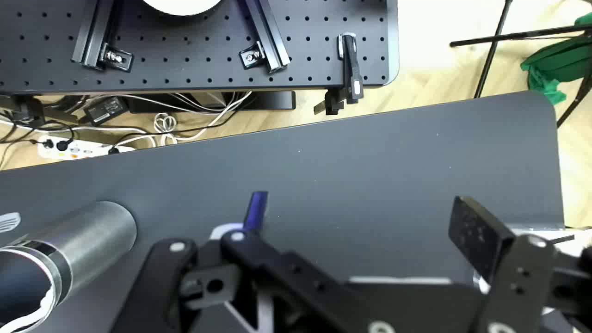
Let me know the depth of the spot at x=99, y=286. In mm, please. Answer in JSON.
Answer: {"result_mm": 542}
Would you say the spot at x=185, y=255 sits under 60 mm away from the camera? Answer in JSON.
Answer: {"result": false}
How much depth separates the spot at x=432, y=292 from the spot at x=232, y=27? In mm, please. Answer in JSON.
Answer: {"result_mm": 392}
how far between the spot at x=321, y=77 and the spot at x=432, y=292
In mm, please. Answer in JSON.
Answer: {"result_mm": 446}
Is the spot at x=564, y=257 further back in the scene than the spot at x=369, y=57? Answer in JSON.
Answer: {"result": false}
